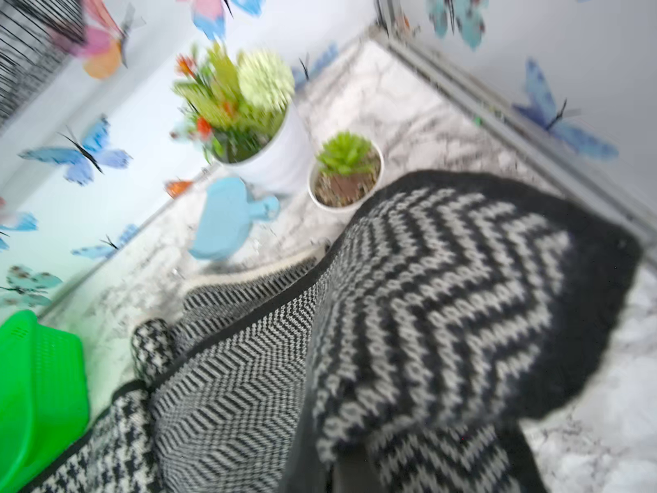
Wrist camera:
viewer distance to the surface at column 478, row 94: 42 cm
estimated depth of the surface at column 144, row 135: 48 cm
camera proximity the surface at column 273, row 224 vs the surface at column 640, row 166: the surface at column 640, row 166
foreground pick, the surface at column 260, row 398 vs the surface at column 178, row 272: the surface at column 260, row 398
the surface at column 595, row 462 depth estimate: 24 cm
